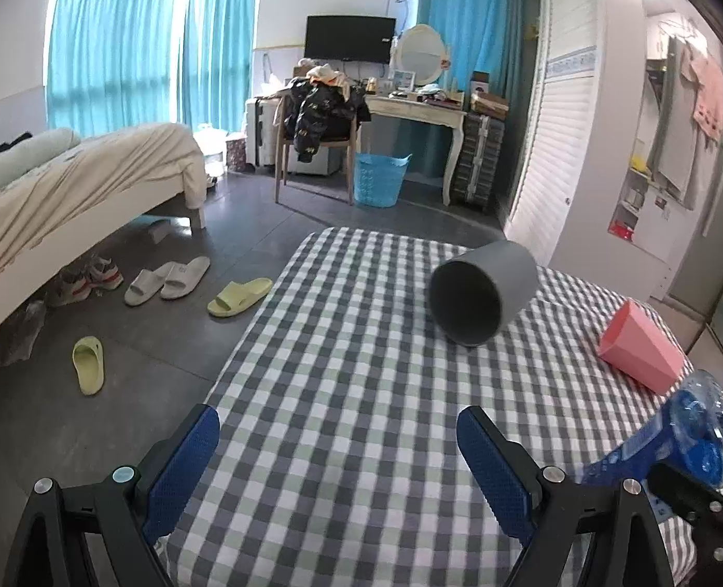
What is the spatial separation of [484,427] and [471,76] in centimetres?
269.7

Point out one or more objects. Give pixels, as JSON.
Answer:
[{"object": "grey cup", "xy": [484, 293]}]

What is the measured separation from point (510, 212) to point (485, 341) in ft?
6.304

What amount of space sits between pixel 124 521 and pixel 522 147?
2.325 meters

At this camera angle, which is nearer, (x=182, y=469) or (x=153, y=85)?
(x=182, y=469)

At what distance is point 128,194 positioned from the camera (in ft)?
3.207

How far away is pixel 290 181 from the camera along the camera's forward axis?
2248 mm

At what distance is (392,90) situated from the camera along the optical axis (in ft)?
6.605

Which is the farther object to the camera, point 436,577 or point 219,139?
point 219,139

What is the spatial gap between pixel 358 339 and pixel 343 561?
0.521ft

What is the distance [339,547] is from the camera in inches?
4.68

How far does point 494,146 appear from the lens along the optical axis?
1.906m

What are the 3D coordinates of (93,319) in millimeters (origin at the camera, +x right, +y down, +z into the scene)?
(-992, 74, 876)

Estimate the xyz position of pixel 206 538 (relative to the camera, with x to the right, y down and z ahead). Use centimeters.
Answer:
(-7.5, 12.0, 10.9)

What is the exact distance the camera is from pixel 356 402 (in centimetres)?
19.5

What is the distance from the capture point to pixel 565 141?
1.064m

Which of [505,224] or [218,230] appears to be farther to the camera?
[505,224]

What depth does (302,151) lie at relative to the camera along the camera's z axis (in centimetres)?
153.2
